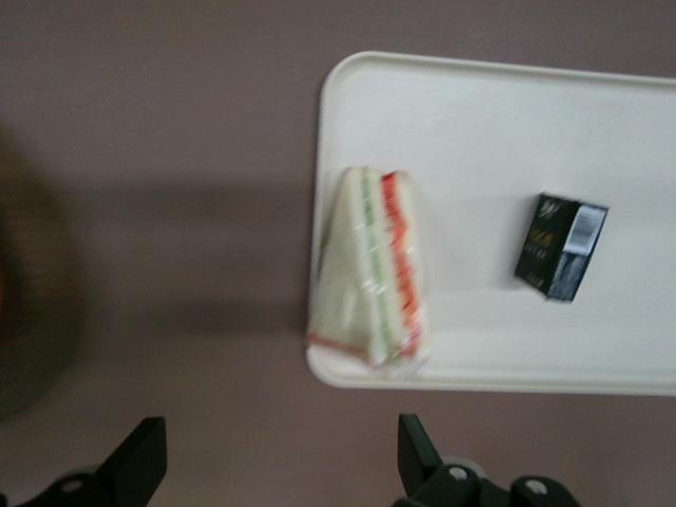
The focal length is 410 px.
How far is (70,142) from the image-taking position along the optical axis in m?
0.304

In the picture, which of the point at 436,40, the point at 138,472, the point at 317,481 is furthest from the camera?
the point at 317,481

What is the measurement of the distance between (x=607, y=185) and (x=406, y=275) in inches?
7.93

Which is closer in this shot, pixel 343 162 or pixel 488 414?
pixel 343 162

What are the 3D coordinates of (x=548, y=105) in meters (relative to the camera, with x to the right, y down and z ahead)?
(0.161, -0.119, 0.315)

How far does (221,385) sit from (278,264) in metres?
0.125

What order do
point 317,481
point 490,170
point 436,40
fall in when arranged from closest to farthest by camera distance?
1. point 436,40
2. point 490,170
3. point 317,481

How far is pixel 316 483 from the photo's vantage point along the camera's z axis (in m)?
0.403

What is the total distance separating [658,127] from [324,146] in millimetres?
266

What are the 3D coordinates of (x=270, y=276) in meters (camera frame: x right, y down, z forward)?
(-0.059, 0.015, 0.343)

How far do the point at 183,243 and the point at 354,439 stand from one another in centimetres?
24.1

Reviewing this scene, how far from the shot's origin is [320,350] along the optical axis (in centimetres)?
36.2

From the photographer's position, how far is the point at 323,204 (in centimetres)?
32.7

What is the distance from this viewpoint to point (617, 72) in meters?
0.311

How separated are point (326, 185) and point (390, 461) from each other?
27.5cm

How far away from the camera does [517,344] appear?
1.221 feet

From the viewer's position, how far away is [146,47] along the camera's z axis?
0.290 meters

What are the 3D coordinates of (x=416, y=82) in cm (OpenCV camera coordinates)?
(5.7, -13.2, 30.6)

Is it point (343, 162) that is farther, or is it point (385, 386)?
point (385, 386)

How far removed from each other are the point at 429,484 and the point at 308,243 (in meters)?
0.249

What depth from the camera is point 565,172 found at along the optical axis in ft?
1.084

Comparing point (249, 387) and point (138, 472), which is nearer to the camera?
point (138, 472)

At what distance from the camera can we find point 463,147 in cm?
32.1
